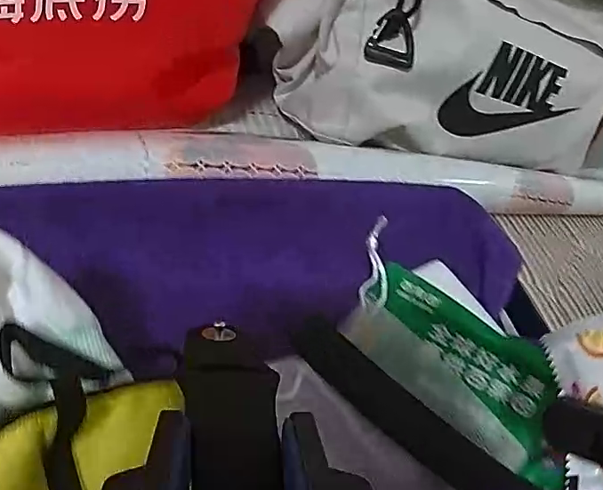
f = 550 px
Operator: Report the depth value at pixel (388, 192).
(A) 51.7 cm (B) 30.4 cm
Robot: (B)
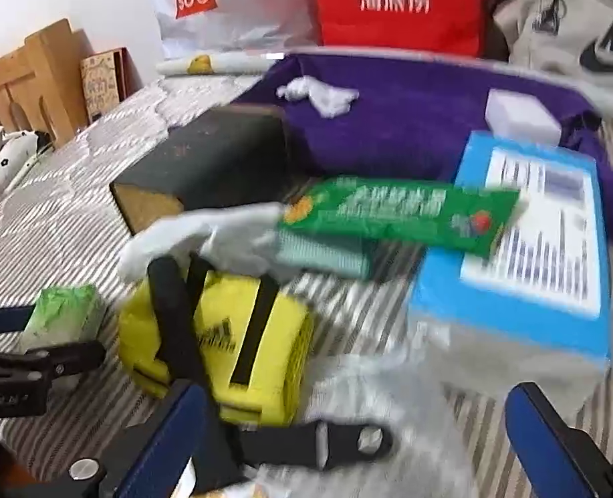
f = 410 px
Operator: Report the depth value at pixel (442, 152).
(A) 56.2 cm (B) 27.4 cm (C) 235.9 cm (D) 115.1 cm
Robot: (B)
